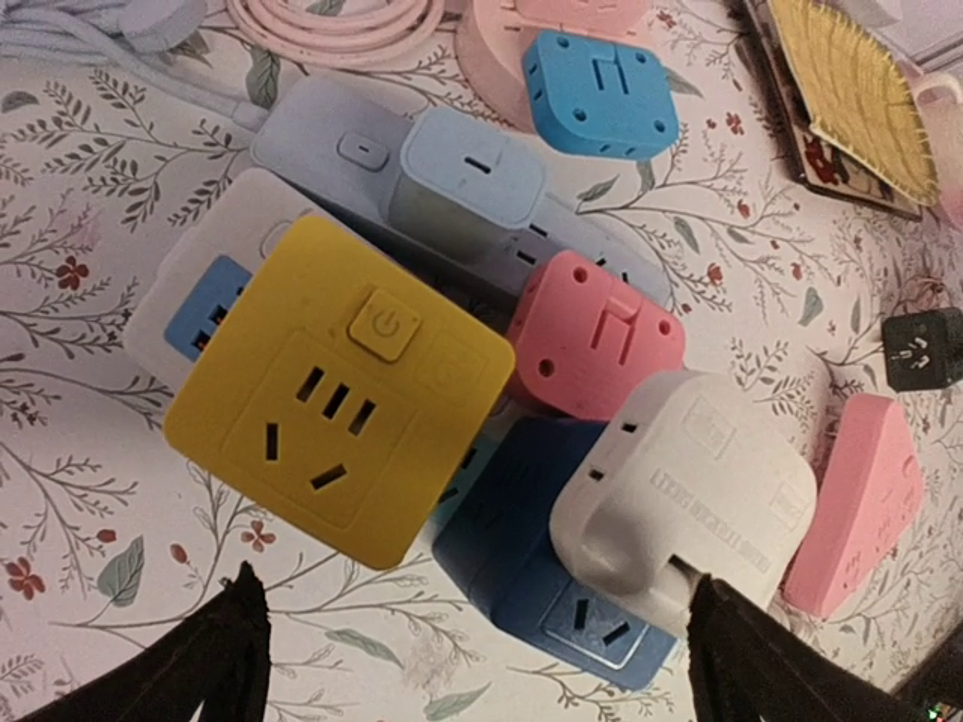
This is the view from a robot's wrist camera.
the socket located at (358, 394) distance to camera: 10.4 centimetres
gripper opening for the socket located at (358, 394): 5.8 centimetres
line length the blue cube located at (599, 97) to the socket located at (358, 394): 15.6 centimetres
